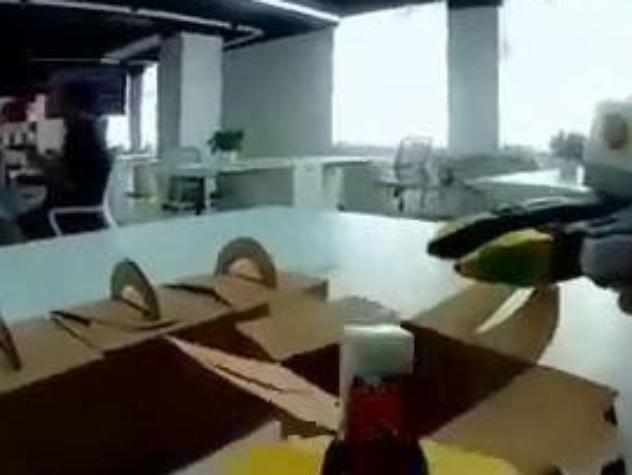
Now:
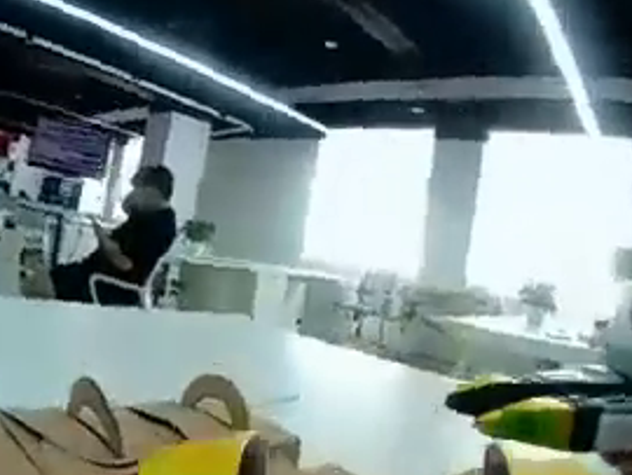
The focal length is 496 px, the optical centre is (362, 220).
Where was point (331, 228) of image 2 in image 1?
[357, 111]
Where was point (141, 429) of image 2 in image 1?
[179, 296]
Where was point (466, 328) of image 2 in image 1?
[503, 186]
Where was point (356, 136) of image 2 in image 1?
[369, 20]
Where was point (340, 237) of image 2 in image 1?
[368, 119]
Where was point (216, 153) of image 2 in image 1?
[232, 62]
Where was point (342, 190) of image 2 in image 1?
[363, 74]
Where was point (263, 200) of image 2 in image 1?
[288, 98]
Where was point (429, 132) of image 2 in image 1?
[441, 4]
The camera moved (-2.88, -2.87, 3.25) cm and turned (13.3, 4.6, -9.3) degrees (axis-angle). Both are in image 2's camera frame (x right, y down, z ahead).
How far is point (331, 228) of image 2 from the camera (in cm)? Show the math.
In image 1: (357, 111)
Lens distortion: small
Corrected for the turn = (357, 111) rotated by (-13.3, -4.6, 9.3) degrees = (326, 225)
Parallax in x = 326 − 331 = -5 px, too small to triangulate
Depth by eye ≈ 546.2 cm
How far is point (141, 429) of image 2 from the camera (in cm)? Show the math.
In image 1: (179, 296)
Lens distortion: too large to triangulate
Depth by eye ≈ 26.9 cm
